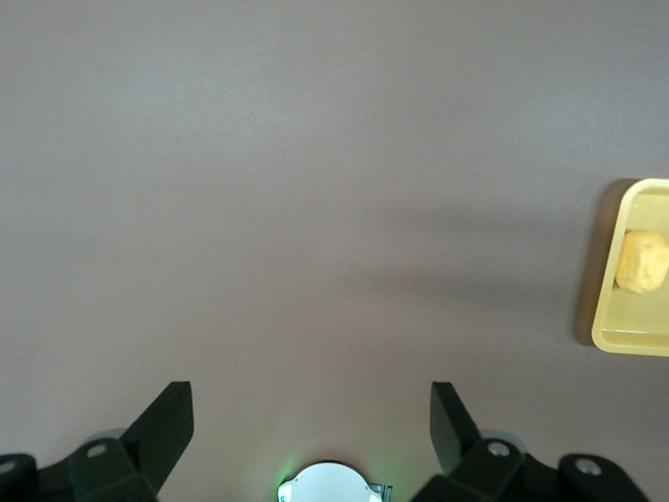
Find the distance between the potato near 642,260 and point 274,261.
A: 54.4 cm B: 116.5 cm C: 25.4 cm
A
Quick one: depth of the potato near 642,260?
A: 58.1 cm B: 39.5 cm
A
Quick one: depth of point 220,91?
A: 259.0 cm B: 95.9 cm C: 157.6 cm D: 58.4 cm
D
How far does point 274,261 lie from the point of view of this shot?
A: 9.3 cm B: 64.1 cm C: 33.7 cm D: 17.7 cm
B
